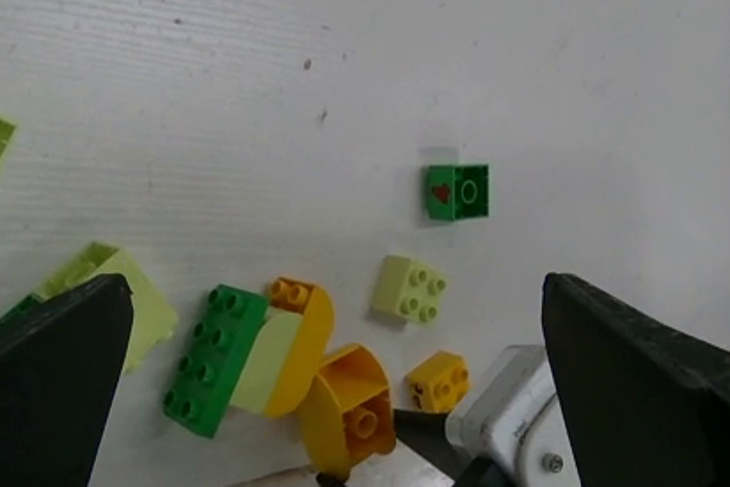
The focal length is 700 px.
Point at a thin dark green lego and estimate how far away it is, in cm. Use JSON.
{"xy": [221, 342], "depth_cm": 29.5}
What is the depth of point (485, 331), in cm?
44.9
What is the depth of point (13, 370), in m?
0.10
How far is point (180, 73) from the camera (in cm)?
30.4
